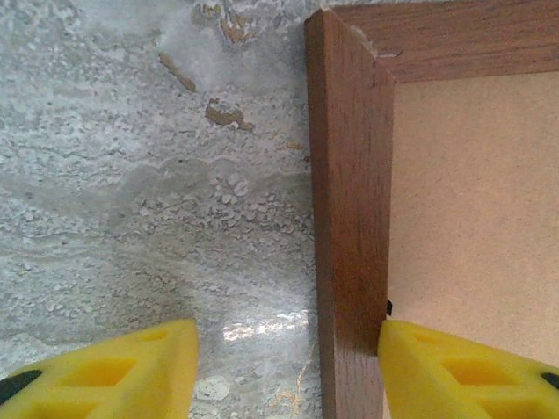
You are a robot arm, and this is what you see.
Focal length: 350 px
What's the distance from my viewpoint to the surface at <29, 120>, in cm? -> Approx. 8 centimeters
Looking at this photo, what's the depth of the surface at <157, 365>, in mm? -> Approx. 68 millimeters
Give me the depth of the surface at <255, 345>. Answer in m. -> Approx. 0.10 meters
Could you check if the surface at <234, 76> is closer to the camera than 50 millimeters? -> No
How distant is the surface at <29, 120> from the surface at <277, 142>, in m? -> Approx. 0.06 meters
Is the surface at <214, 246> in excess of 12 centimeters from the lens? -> No
